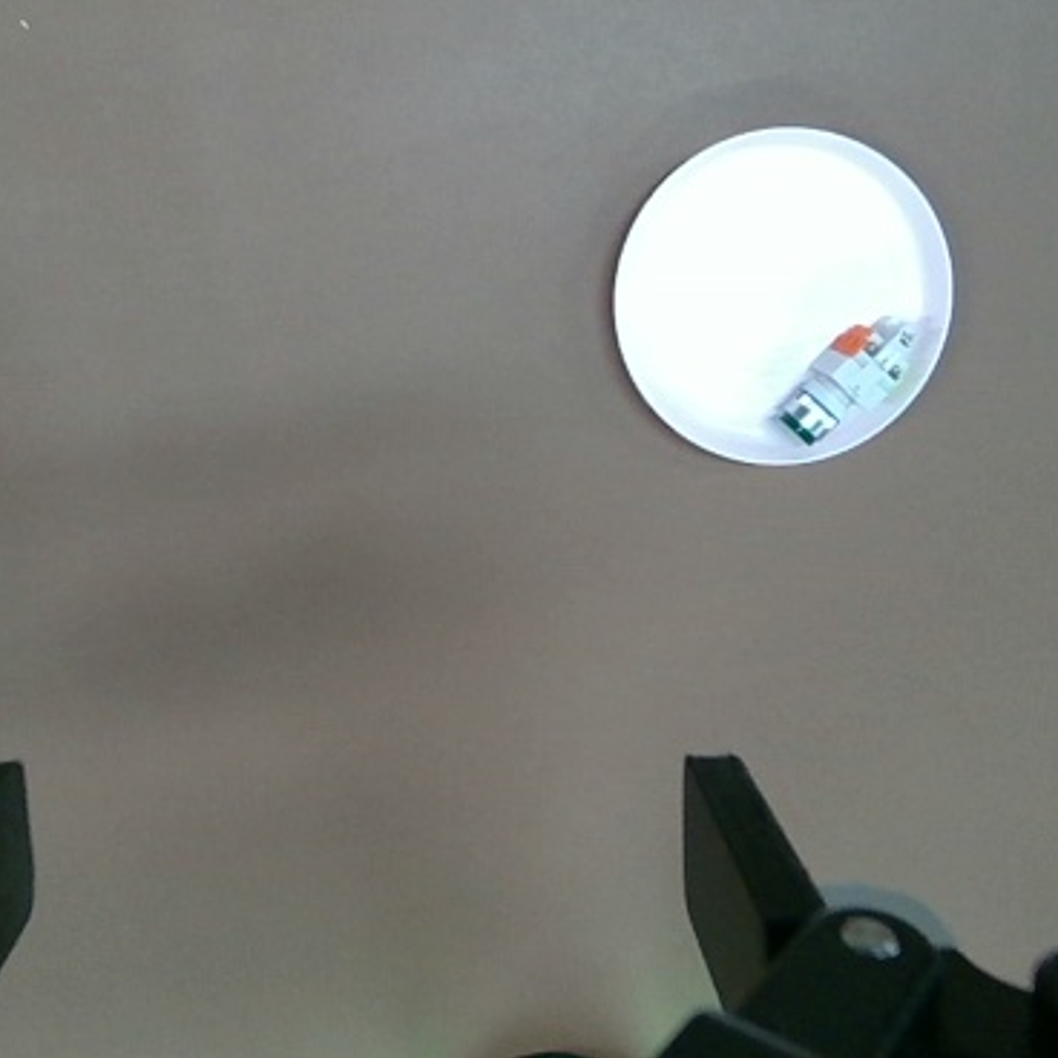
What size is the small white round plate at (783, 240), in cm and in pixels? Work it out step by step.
Real span ~ 18.5 cm
Edges: (784, 127), (784, 464)
Span in the image = 464 - 127 = 337 px
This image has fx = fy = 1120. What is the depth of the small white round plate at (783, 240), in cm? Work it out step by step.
Depth = focal length * real span / span in the image = 1120 * 18.5 / 337 = 61.5 cm
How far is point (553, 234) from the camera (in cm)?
62.1
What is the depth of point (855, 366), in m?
0.594
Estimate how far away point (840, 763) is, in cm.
66.1
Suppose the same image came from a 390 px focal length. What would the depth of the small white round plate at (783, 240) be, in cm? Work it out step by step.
Depth = focal length * real span / span in the image = 390 * 18.5 / 337 = 21.4 cm
